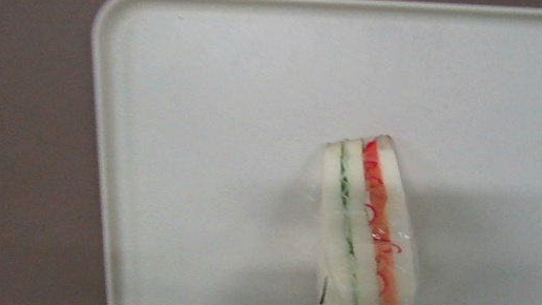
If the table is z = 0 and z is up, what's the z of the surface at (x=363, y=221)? 50 millimetres
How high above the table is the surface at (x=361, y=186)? 35 millimetres
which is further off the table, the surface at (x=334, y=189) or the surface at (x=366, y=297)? The surface at (x=366, y=297)
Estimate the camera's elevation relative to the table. 290 millimetres
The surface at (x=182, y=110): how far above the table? 0 millimetres
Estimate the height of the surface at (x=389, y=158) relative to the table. 18 millimetres
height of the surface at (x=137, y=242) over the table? 0 millimetres
